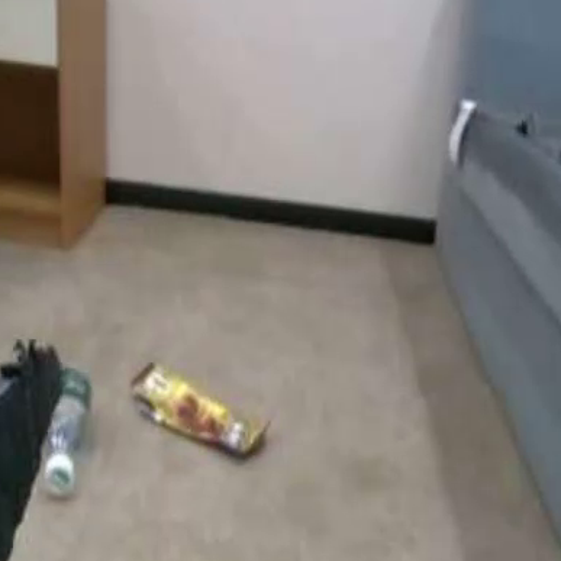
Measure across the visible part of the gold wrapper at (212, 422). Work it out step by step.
Real size ≈ 20.5 cm
Edges: (132, 381), (260, 447)
Size in the image = √((260 − 132)² + (447 − 381)²) = 144 px
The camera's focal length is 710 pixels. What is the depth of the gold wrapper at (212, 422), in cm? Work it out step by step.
Distance = focal length × real size ÷ size in the image = 710 × 20.5 ÷ 144 = 101.1 cm
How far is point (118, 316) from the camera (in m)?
1.215
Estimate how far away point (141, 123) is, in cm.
169.5
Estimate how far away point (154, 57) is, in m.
1.651
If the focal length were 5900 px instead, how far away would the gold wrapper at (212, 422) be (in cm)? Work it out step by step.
Distance = focal length × real size ÷ size in the image = 5900 × 20.5 ÷ 144 = 839.9 cm
